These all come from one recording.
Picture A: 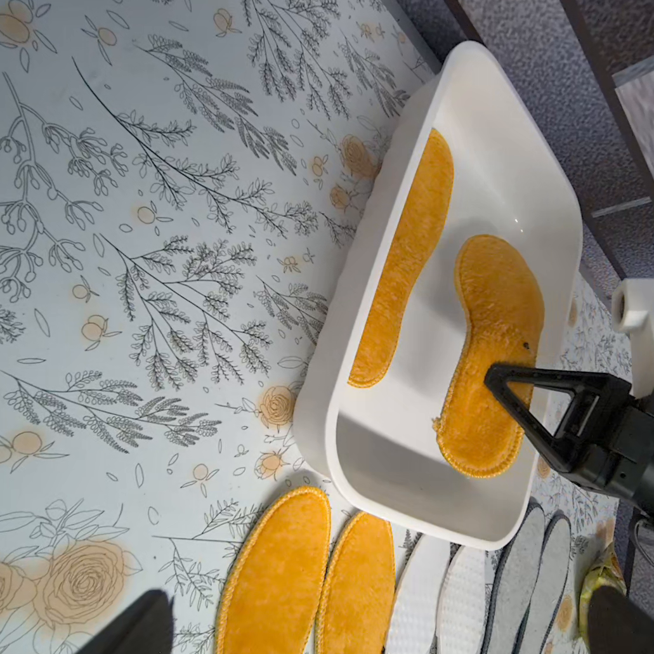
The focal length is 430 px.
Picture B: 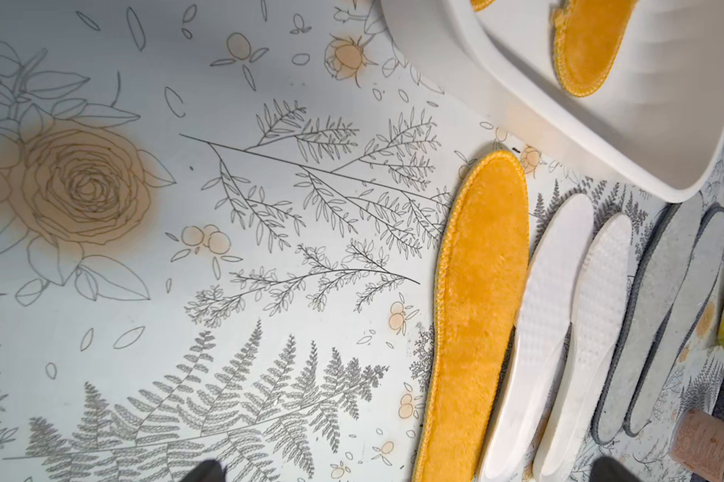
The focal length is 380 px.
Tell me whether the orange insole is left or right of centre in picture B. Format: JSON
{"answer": "right"}
